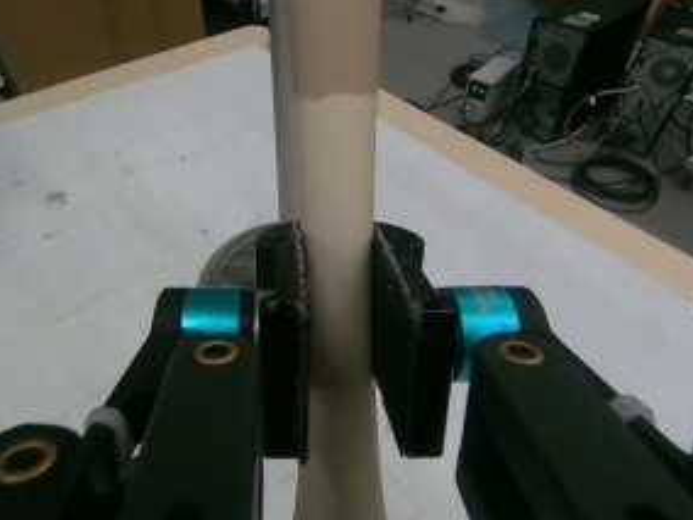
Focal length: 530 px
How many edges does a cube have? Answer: 12 edges
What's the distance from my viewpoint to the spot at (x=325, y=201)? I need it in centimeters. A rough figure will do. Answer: 9
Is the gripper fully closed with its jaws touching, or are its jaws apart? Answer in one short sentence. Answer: The gripper's jaws are apart, with a pale upright pole between them.
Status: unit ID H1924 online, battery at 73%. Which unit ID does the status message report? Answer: H1924
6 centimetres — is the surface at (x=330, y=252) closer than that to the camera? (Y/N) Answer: N
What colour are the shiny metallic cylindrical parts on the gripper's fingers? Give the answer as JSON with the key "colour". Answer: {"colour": "turquoise blue"}
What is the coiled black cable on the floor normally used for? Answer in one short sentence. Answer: It is normally used to carry electrical power or signals between devices.
